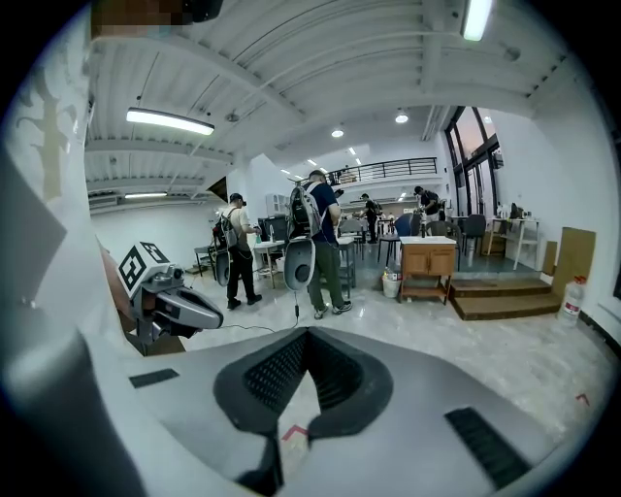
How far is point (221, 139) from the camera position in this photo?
2.33m

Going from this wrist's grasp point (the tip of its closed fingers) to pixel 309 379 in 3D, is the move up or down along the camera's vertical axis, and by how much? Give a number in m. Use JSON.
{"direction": "down", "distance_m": 0.881}

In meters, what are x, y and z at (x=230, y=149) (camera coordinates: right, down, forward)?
(-1.734, -2.317, 2.739)

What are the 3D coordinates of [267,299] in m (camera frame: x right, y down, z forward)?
(-0.614, 0.771, 2.198)

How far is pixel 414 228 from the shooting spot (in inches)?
79.21

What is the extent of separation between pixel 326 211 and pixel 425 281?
5.496 feet

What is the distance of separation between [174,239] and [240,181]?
143.93 inches

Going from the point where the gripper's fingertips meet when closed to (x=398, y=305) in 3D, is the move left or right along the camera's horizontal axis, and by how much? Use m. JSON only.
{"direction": "right", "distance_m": 1.148}

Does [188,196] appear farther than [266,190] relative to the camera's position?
Yes

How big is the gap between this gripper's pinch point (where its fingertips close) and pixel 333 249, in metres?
1.38

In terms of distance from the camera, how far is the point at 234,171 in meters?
3.60

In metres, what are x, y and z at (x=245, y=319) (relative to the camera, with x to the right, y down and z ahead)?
(-0.767, 0.882, 1.685)

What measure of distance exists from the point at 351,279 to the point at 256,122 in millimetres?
3163

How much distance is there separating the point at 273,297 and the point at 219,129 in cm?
318.8

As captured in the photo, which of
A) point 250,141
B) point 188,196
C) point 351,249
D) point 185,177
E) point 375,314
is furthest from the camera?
point 188,196

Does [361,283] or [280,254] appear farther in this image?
[280,254]

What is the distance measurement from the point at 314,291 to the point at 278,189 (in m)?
3.84

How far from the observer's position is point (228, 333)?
1.42 meters

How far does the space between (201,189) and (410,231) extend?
604.8 cm

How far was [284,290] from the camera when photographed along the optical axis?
8.077 ft

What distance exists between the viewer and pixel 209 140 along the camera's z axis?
2.23m

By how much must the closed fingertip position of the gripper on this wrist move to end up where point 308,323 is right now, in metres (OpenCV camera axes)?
(0.025, 0.761, 1.422)

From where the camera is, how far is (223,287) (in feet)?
9.21

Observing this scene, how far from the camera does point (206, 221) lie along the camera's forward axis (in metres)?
5.36

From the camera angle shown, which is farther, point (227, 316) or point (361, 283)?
point (361, 283)

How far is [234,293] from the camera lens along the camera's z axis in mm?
2022

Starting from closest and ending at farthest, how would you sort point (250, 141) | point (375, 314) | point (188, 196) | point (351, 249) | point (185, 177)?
1. point (375, 314)
2. point (351, 249)
3. point (250, 141)
4. point (185, 177)
5. point (188, 196)
